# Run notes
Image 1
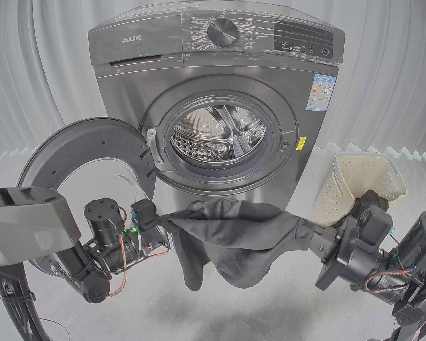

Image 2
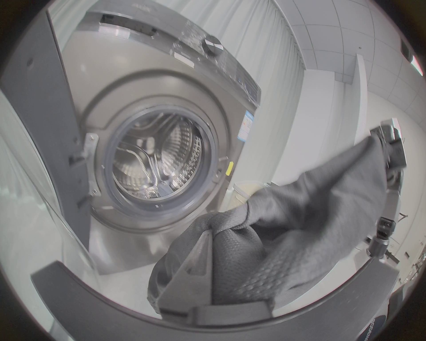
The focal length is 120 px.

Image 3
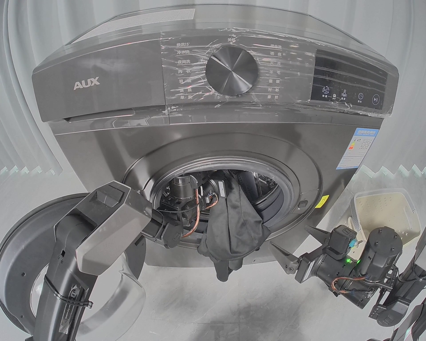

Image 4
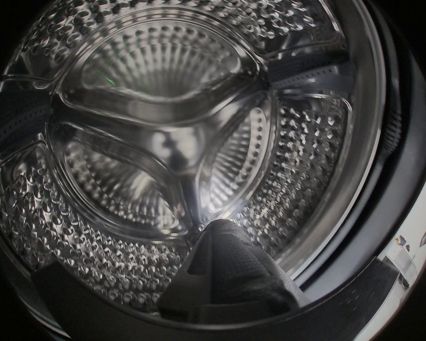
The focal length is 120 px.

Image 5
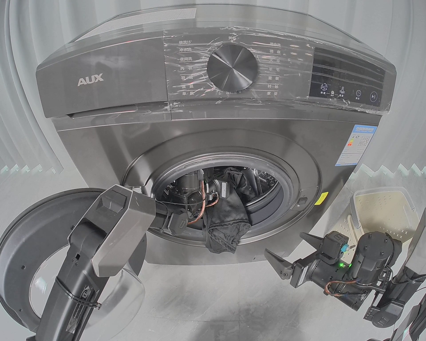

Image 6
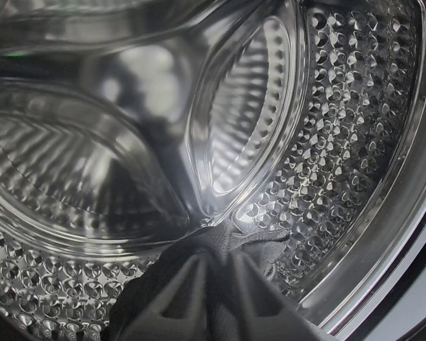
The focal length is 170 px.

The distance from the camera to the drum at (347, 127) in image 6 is 200 mm.
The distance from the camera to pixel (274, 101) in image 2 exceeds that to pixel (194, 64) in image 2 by 1159 mm.
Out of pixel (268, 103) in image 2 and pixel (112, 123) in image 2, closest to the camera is pixel (112, 123) in image 2.
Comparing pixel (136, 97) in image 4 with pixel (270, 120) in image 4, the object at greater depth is pixel (270, 120) in image 4.
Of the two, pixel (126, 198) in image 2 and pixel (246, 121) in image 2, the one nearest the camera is pixel (126, 198) in image 2.
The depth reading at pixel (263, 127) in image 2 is 1417 mm.
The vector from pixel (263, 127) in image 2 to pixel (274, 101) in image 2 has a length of 431 mm.
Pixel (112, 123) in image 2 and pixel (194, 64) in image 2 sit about 212 mm from each other.
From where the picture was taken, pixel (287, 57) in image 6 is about 244 mm away.
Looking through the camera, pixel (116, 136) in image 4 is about 133 mm away.
